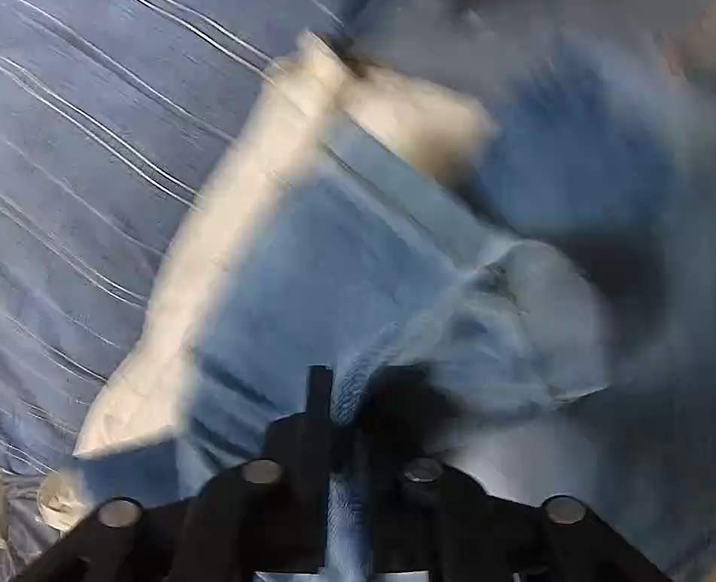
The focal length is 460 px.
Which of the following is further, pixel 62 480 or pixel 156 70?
pixel 62 480

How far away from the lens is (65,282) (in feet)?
1.62

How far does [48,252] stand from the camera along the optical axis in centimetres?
47.5

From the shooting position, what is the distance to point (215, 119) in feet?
1.33

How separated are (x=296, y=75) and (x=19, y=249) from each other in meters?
0.43

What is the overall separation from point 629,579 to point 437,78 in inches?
8.42

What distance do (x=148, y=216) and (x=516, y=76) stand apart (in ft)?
1.35

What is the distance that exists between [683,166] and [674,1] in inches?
2.94

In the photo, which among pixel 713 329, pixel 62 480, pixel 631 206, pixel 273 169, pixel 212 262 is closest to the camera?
pixel 713 329

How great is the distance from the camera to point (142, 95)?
389 millimetres

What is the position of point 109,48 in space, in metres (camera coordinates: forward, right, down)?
(0.361, -0.242, -0.235)

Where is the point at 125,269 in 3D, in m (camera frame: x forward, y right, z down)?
(0.490, -0.269, -0.022)

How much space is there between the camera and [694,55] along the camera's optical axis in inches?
4.41

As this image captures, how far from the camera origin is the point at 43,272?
1.600ft

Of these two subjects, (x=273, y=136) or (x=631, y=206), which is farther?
(x=273, y=136)

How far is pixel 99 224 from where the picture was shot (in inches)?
18.11

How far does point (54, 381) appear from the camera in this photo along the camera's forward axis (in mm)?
572

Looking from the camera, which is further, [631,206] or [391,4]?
[391,4]

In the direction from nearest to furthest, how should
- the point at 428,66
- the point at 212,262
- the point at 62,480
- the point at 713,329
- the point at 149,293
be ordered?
the point at 713,329 → the point at 428,66 → the point at 212,262 → the point at 149,293 → the point at 62,480

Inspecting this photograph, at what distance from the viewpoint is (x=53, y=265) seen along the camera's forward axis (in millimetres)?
484

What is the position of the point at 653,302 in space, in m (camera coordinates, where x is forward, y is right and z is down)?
(0.114, 0.085, 0.005)

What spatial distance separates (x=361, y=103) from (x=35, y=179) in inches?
16.31

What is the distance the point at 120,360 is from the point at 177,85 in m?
0.36
